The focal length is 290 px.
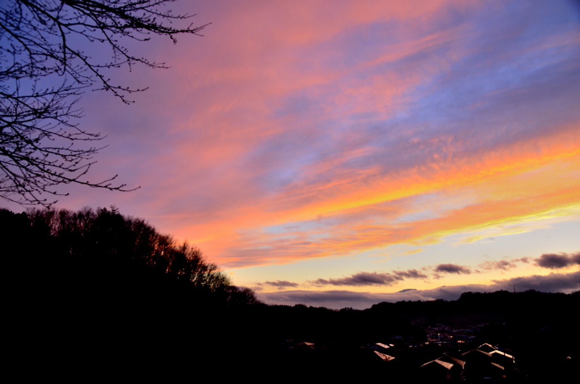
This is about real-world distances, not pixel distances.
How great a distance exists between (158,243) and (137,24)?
53.4 meters

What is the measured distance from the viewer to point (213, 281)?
6188cm

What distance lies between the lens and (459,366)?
58.6 metres

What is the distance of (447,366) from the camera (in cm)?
5331

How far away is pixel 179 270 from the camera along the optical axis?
53281mm

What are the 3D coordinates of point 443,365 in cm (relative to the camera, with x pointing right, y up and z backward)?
(2879, -3262, -5356)

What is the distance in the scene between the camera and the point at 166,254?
173ft

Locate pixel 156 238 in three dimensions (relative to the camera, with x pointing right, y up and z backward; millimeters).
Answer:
(-24465, -8534, -52062)

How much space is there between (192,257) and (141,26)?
190 ft

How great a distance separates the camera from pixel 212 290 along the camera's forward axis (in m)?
60.5

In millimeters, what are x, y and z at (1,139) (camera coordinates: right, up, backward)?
(-4702, 854, -4645)

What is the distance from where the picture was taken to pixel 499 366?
64.0 m

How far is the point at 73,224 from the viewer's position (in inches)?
1807

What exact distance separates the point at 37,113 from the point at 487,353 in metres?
94.5

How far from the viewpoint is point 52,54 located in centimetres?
490
